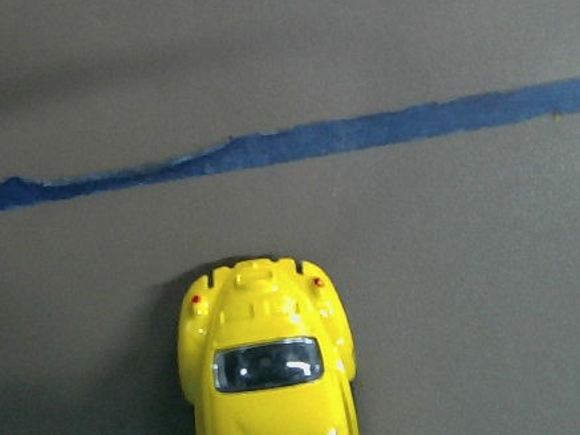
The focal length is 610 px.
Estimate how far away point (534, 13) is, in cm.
17.5
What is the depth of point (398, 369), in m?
0.181
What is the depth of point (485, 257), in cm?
17.9
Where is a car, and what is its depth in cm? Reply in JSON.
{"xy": [266, 354], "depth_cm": 14.8}
